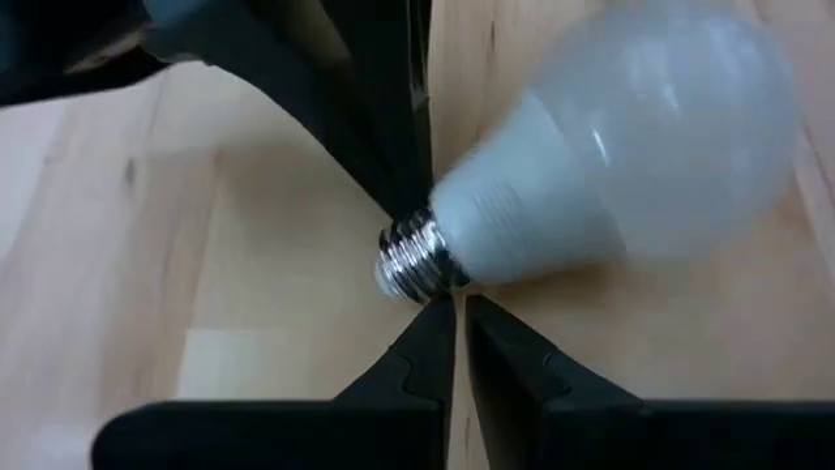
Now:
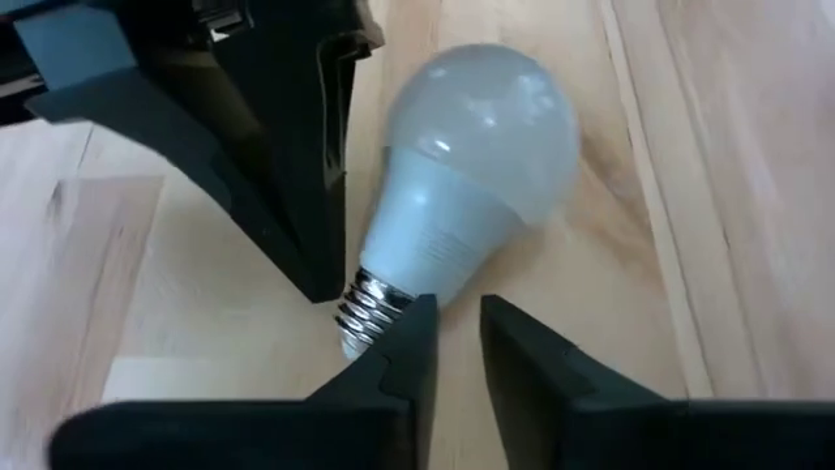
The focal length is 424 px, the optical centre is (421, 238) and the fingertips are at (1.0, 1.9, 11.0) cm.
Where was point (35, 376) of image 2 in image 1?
[118, 354]
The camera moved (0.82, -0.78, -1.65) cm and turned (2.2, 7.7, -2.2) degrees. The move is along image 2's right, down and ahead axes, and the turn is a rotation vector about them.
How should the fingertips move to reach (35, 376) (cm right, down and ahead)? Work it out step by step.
Same point in image 1: (118, 354)
Lens distortion: small
Corrected for the turn = (118, 354) rotated by (-2.2, -7.7, 2.2) degrees = (12, 372)
Shift in x = 12 − 35 = -23 px
Pixels from centre = 12 − 421 = -409 px
Depth = (focal length × move right − pixels from centre × move ahead) / shift = (424 × 0.82 − (-409) × (-1.65)) / (-23) = (347.68 − 674.85) / (-23) = -327.17 / (-23) = 14.2 cm
Right of the camera ≈ -13.1 cm
Down from the camera ≈ 4.7 cm
From the fingertips = (right, down, depth) − fingertips = (-13.1, 4.7, 14.2) − (1.0, 1.9, 11.0) = (-14.1, 2.8, 3.2) cm
Between the fingers? no
